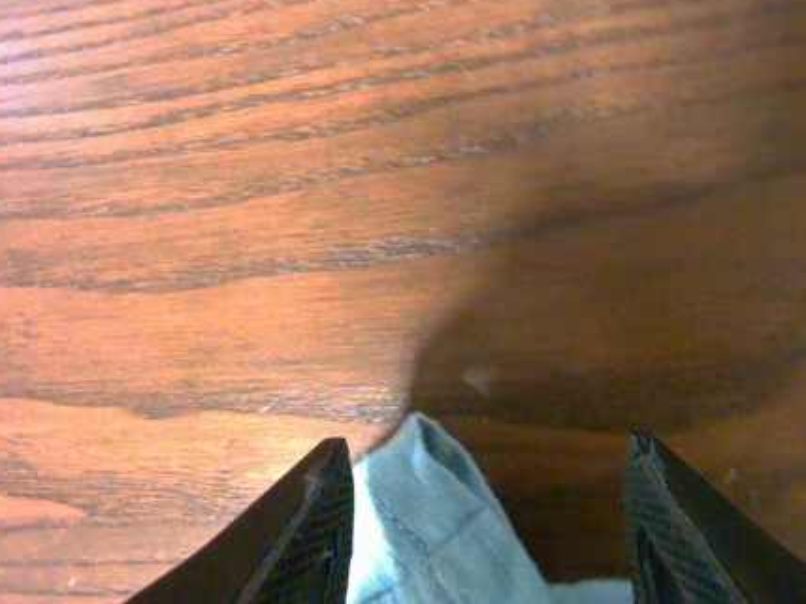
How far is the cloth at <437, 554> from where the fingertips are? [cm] 2.3
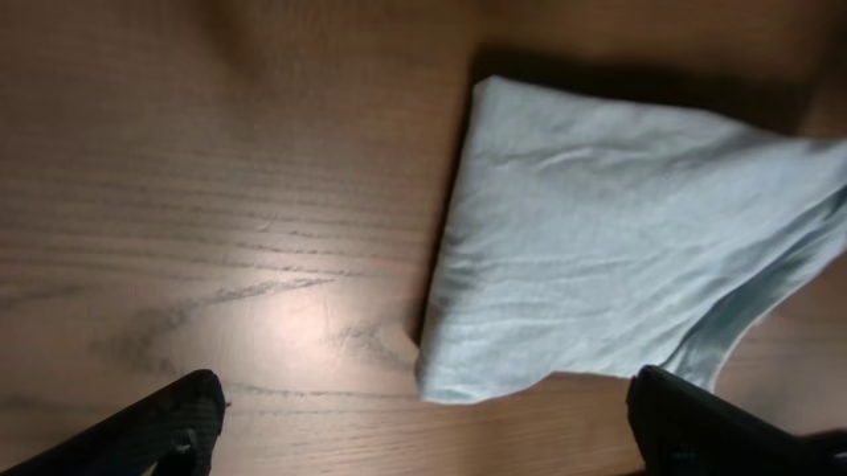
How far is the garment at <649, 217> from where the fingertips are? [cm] 19.3
